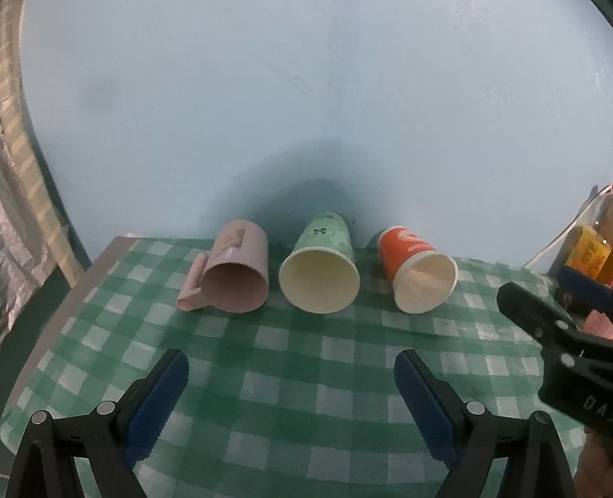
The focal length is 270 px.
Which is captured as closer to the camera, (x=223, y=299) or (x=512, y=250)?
(x=223, y=299)

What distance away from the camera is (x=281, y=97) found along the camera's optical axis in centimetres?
29.6

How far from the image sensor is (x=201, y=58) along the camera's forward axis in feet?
0.856

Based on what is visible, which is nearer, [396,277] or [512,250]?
[396,277]

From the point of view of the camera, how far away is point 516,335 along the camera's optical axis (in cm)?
29.2

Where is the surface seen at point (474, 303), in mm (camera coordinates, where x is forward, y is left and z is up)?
(344, -252, -74)

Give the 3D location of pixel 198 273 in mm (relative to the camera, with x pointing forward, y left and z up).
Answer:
(326, 137, -30)

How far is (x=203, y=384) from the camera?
22.0 centimetres

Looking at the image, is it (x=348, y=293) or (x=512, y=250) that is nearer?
(x=348, y=293)

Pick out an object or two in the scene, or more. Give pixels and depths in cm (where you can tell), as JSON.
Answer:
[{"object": "green paper cup", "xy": [320, 270], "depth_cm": 30.9}, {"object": "green checked tablecloth", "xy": [292, 396], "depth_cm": 22.2}, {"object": "handle", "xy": [194, 281]}, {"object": "orange paper cup", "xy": [418, 270]}]

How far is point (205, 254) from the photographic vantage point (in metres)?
0.363

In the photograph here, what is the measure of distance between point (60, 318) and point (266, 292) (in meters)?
0.296

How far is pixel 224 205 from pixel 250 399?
272mm

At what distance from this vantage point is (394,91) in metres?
0.283

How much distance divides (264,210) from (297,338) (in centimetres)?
19.4

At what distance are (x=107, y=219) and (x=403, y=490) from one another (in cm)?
57.5

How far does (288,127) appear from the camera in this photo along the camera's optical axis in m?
0.319

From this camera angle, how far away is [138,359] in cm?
23.0
